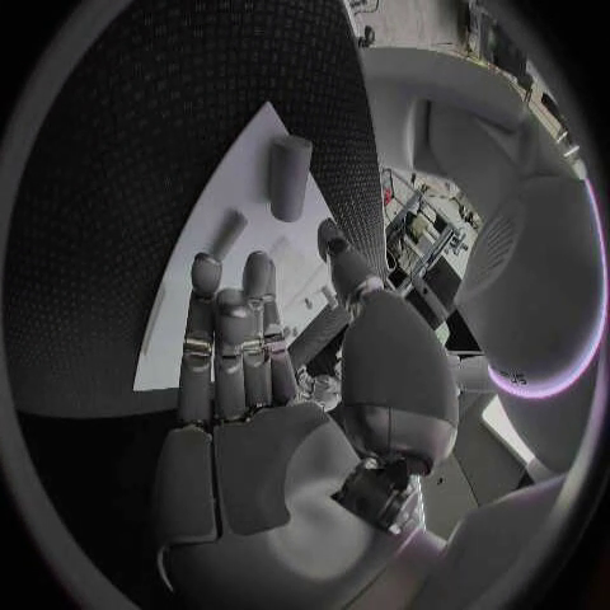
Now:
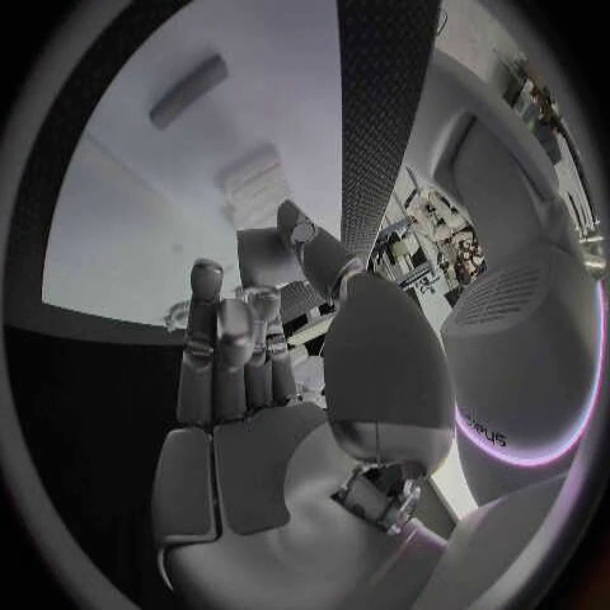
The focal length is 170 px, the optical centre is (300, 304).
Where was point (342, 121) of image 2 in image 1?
[321, 189]
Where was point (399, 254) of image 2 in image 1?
[420, 229]
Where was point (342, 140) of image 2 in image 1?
[326, 199]
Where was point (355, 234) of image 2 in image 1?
[364, 247]
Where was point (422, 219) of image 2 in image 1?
[433, 182]
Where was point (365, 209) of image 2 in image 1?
[364, 226]
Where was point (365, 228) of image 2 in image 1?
[371, 238]
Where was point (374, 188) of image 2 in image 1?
[365, 209]
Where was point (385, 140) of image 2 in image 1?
[358, 175]
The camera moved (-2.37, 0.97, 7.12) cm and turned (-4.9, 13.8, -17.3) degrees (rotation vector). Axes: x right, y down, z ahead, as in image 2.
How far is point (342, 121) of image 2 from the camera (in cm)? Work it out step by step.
Same point in image 1: (321, 189)
Lens distortion: too large to triangulate
Depth by eye ≈ 12.4 cm
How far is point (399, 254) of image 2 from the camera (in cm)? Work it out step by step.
Same point in image 1: (420, 229)
Lens distortion: too large to triangulate
Depth by eye ≈ 121.9 cm
